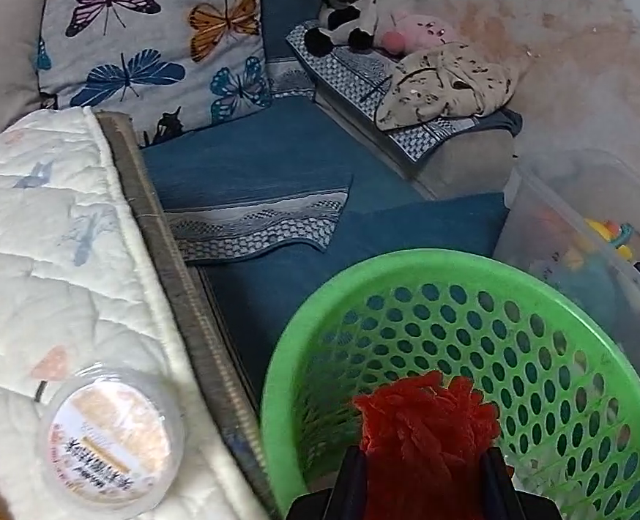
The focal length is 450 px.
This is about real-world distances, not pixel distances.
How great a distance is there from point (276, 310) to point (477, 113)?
0.55 meters

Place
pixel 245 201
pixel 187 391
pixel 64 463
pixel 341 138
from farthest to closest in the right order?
pixel 341 138 → pixel 245 201 → pixel 187 391 → pixel 64 463

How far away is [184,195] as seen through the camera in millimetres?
858

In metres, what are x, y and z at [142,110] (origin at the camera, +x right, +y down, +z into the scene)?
(-0.419, -0.354, 0.950)

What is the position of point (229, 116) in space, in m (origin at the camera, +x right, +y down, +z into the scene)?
(-0.237, -0.363, 1.089)

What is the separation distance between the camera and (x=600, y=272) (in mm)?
491

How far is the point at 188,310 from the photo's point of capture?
27.2 cm

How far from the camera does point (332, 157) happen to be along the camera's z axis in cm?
100.8

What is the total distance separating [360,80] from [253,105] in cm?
28.6

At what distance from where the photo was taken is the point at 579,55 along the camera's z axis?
2.387ft

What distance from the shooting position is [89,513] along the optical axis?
136 millimetres

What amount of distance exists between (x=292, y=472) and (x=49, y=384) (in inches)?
5.70

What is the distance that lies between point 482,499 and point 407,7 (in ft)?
3.82

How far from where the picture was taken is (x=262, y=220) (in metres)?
0.80

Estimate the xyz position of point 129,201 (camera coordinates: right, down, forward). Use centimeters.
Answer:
(-15.1, -5.1, 33.5)

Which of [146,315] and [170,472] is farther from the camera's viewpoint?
[146,315]

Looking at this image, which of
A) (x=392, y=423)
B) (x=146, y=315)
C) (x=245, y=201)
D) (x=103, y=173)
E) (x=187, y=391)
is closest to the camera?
(x=392, y=423)

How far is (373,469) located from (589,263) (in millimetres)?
521

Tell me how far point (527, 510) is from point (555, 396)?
0.29 meters

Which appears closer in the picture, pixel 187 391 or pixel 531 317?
pixel 187 391

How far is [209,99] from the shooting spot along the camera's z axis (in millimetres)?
1036

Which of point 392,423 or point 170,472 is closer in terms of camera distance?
point 392,423

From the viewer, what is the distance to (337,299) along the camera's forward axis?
256 millimetres
